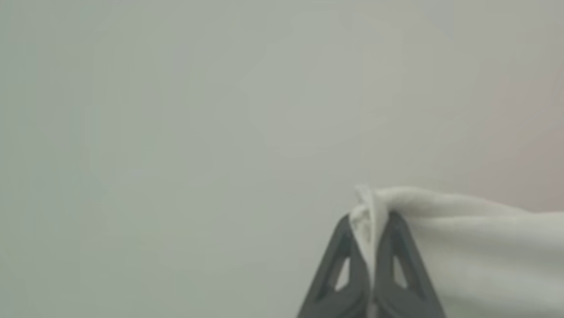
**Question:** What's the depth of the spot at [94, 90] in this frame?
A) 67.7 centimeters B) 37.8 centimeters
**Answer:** B

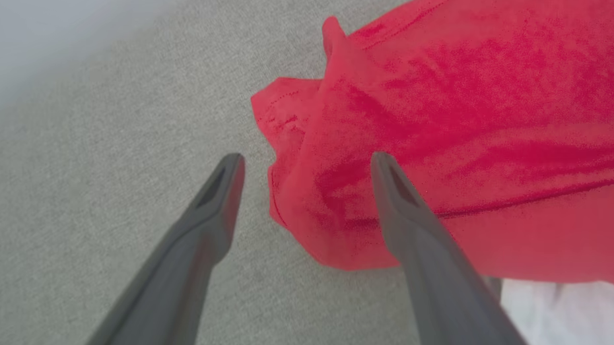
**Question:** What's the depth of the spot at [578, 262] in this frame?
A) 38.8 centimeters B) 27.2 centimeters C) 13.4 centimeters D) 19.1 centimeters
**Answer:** C

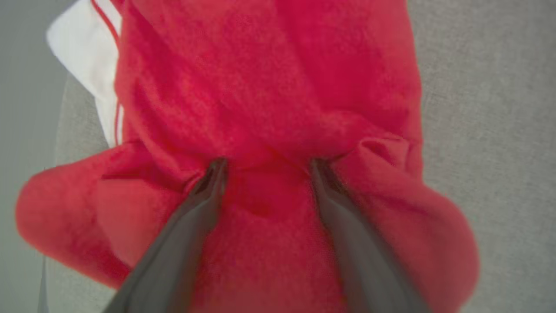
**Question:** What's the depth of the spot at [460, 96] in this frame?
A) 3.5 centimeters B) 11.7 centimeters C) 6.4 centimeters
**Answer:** B

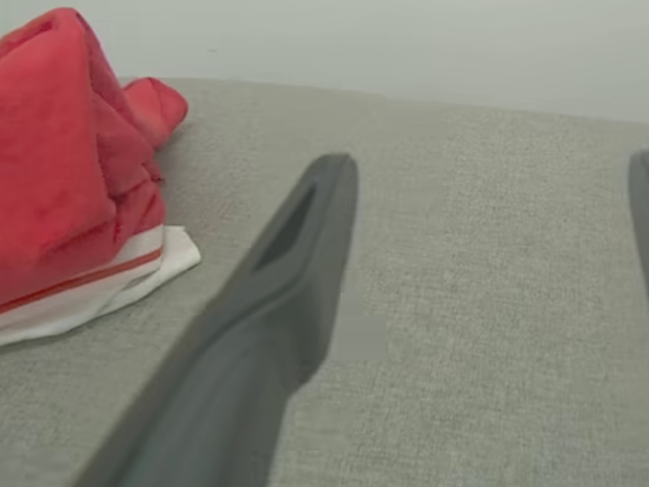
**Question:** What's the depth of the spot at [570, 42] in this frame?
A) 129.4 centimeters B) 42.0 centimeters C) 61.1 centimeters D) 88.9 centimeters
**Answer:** C

